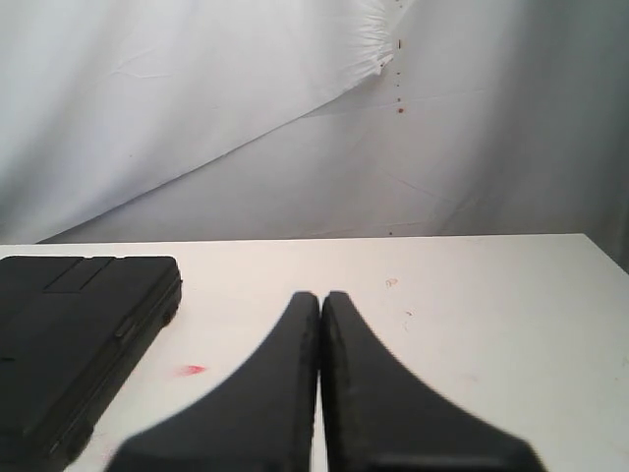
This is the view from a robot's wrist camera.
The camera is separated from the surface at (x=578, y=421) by 15.2 in.
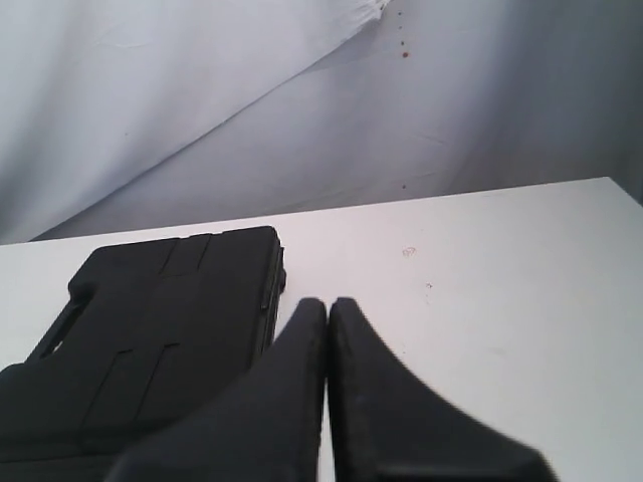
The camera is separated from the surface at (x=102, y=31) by 32.5 in.
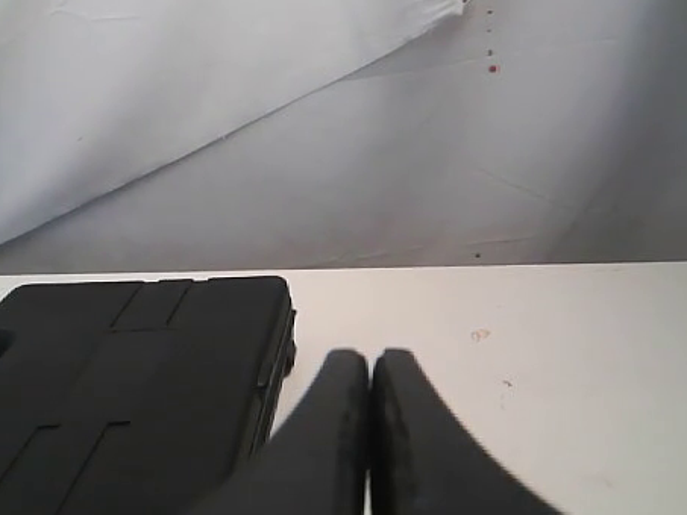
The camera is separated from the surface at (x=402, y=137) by 37.0 in.
